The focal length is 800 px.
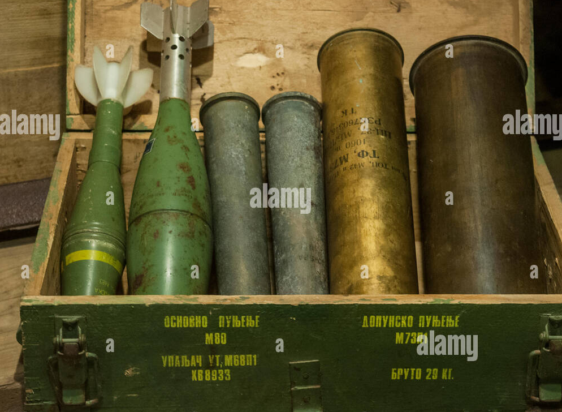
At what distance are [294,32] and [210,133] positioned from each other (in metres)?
0.48

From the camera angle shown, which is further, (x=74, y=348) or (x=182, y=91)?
(x=182, y=91)

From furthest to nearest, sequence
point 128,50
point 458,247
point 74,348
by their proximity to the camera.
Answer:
point 128,50 → point 458,247 → point 74,348

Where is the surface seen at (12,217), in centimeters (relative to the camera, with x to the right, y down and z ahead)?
(-83, 3, 248)

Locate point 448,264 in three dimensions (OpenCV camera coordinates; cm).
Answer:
(38, 13, 180)

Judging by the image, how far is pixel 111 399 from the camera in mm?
1580

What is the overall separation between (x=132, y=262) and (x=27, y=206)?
0.91 meters

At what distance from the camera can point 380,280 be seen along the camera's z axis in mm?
1745

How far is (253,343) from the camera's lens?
155 centimetres

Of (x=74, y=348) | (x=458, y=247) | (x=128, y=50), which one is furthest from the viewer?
(x=128, y=50)

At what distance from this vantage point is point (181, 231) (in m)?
1.75

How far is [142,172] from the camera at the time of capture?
1.89 meters

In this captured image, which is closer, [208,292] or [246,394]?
[246,394]

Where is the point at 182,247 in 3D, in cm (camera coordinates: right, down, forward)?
(-21, 9, 173)

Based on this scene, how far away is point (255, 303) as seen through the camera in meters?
1.52

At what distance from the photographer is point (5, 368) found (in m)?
2.20

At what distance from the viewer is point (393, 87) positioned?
6.63 feet

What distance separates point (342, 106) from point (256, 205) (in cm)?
32

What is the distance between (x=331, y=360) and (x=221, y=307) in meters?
0.24

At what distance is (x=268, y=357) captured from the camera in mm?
1565

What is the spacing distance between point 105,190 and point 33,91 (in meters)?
0.85

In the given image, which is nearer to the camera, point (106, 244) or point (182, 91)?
point (106, 244)

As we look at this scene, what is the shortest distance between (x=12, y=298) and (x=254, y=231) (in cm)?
89
